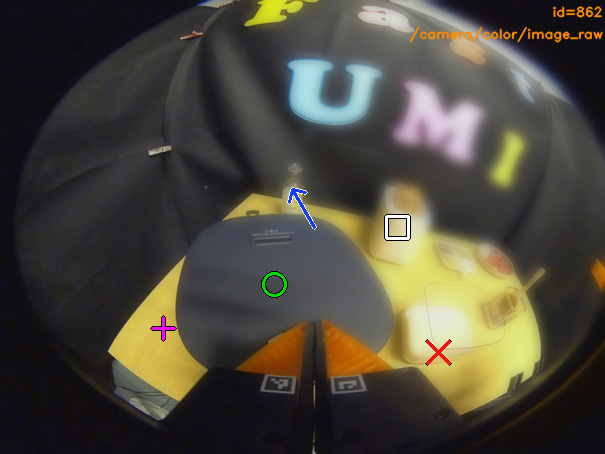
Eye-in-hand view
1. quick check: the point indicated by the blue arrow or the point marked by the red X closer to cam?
point marked by the red X
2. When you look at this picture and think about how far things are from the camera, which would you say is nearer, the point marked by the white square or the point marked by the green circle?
point marked by the green circle
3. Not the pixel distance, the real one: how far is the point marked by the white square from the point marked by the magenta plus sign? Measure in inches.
23
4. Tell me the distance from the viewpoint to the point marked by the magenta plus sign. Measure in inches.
11
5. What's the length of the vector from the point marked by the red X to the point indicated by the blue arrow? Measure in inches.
24
